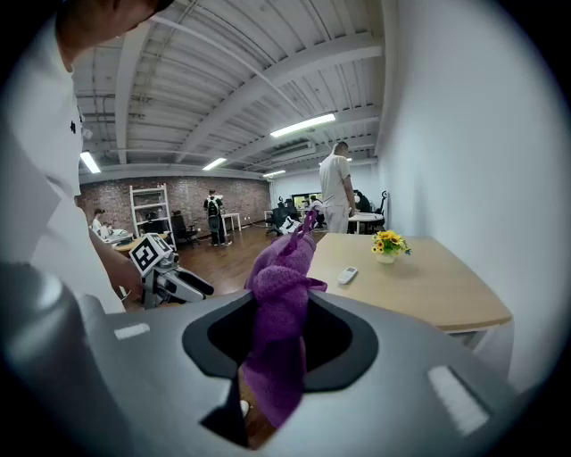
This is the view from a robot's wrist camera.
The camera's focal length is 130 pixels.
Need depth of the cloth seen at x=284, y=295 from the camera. approximately 8.9 centimeters
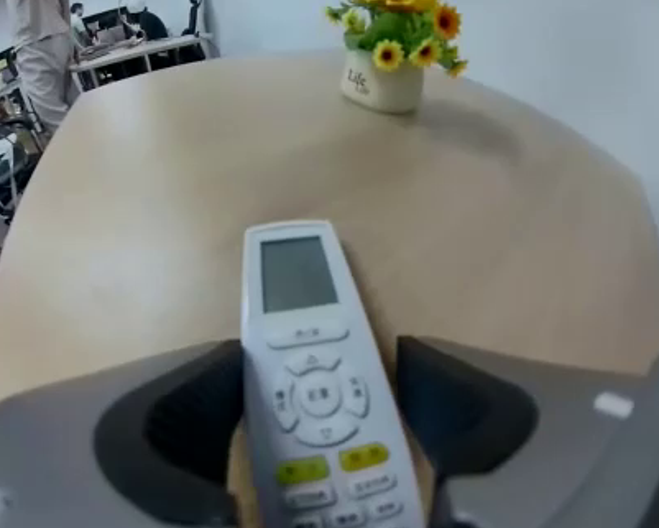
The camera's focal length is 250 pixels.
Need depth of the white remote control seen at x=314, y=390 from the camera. approximately 8.0 centimeters
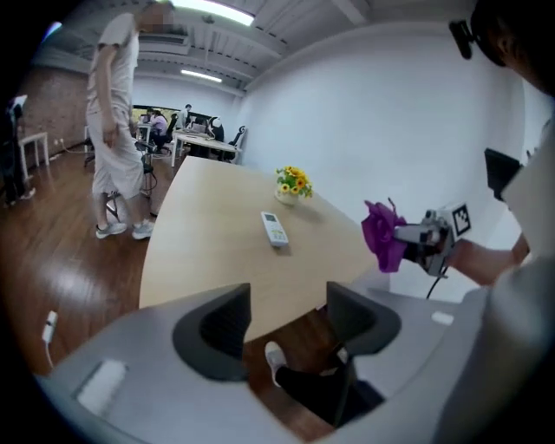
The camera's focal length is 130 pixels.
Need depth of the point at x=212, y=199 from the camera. approximately 41.9 centimeters
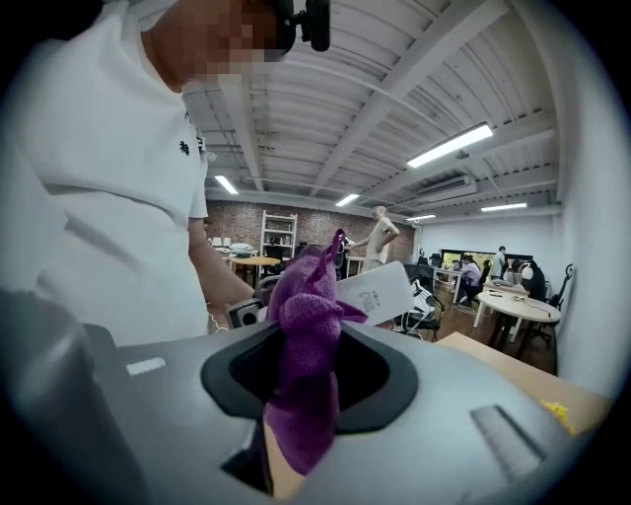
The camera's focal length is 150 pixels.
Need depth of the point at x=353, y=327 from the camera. approximately 8.7 centimeters
